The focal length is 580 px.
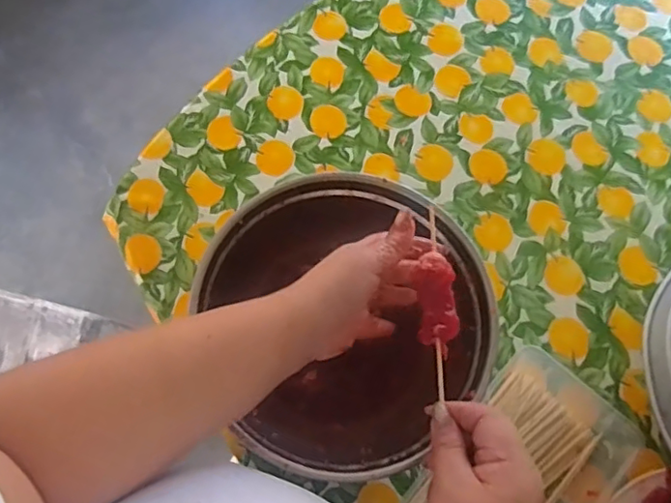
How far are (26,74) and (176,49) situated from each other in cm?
42.1

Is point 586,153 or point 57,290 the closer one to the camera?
point 586,153

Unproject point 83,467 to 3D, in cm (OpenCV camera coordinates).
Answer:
(-14.4, 12.4, 32.7)

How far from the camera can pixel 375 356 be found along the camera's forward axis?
617mm

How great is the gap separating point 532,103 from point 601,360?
1.092ft

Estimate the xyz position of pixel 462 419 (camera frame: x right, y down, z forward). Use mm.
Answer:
(90, 120, 422)

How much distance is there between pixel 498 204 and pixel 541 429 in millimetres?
266

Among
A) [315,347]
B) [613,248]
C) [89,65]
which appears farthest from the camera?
[89,65]

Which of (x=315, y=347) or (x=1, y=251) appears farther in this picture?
(x=1, y=251)

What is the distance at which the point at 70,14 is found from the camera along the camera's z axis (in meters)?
1.58

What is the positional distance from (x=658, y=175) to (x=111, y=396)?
704 mm

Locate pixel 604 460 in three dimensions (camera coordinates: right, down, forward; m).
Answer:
(0.292, 0.227, 0.651)

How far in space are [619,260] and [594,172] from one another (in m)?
0.12

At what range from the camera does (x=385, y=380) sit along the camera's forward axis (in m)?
0.61

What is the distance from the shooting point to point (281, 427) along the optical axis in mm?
624

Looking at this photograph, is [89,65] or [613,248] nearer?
[613,248]

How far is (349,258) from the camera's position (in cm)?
42.4

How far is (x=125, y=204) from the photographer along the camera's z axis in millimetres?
701

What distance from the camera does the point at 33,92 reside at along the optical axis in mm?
1534

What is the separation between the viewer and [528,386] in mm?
651

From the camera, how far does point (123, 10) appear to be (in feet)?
5.21

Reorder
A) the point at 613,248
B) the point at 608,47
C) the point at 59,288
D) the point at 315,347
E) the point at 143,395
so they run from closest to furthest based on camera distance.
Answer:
the point at 143,395, the point at 315,347, the point at 613,248, the point at 608,47, the point at 59,288

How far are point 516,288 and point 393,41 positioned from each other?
1.207 feet
